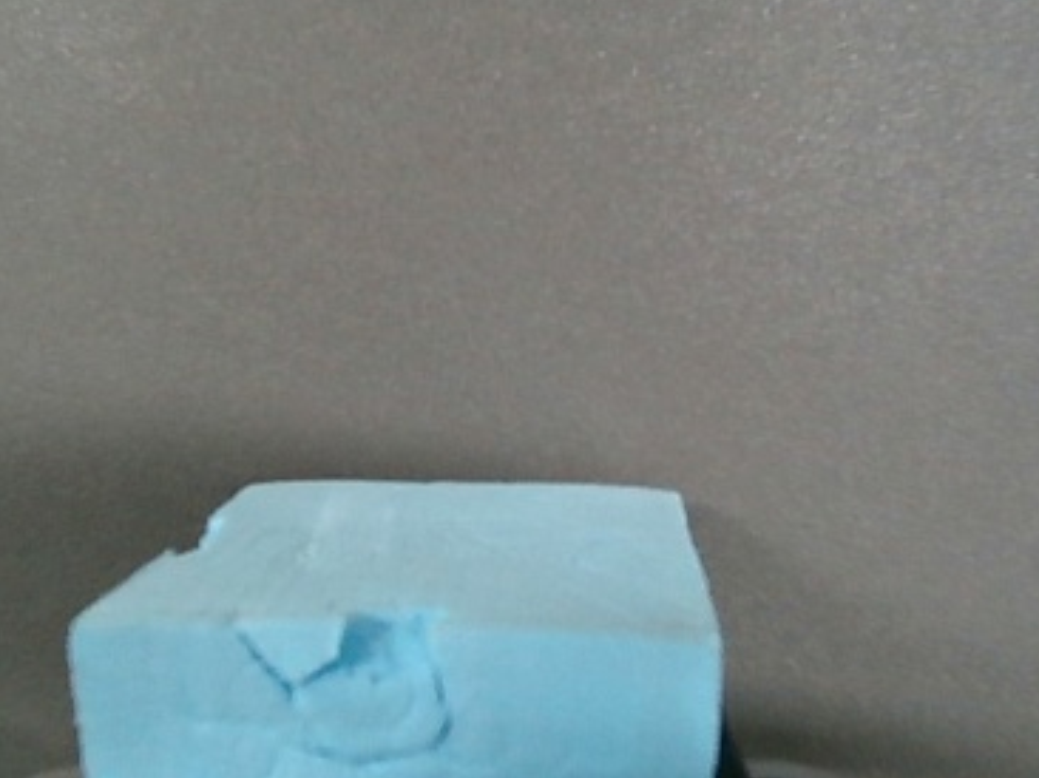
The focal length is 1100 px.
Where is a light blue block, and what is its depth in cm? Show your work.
Position in the image: (415, 711)
Opposite edges: (81, 733), (717, 746)
Span in the image = sqrt((717 - 81)^2 + (746 - 733)^2) = 636 px
Physical span: about 6.0 cm
Distance = focal length * physical span / span in the image = 1100 * 6.0 / 636 = 10.4 cm
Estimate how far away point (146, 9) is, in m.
0.167
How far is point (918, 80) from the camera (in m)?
0.165
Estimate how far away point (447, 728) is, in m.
0.102
